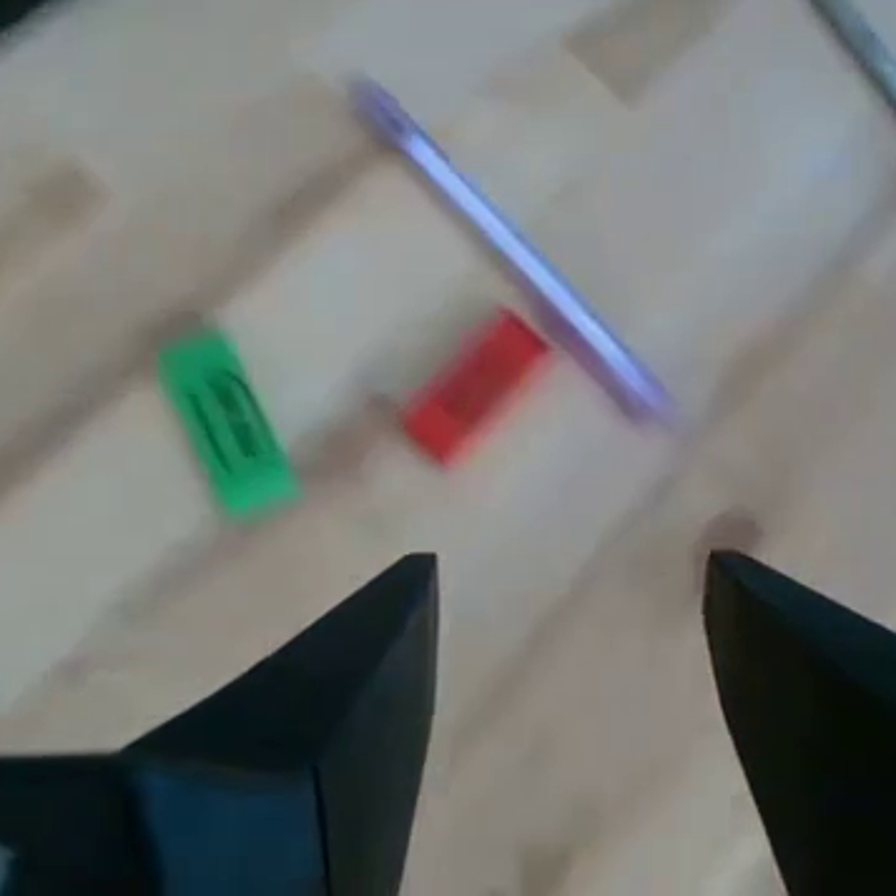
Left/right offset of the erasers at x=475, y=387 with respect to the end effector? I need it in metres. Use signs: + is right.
-0.020
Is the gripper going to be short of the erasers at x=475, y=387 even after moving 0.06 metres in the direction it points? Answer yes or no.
yes
